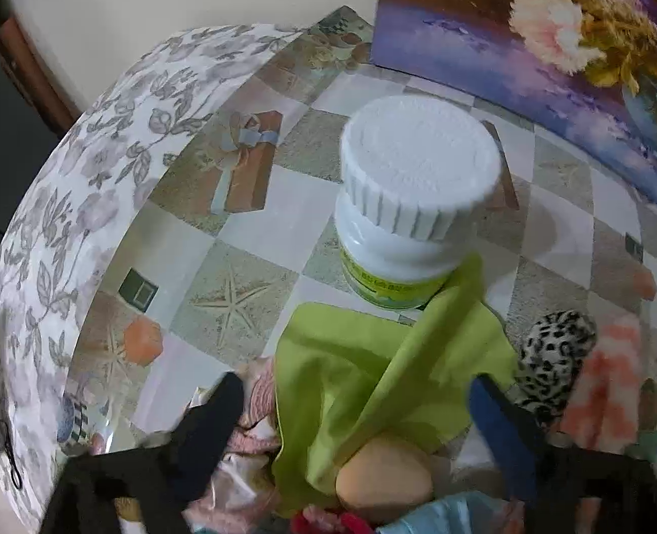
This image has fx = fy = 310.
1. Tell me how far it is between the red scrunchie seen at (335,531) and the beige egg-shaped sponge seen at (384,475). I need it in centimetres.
About 3.8 cm.
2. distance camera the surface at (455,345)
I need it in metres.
About 0.153 m.
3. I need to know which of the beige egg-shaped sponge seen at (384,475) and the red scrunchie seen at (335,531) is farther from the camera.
The beige egg-shaped sponge.
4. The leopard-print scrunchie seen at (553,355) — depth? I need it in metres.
About 0.112 m.
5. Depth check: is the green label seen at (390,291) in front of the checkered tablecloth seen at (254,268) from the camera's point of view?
Yes.
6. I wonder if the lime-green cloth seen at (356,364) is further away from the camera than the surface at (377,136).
Yes.
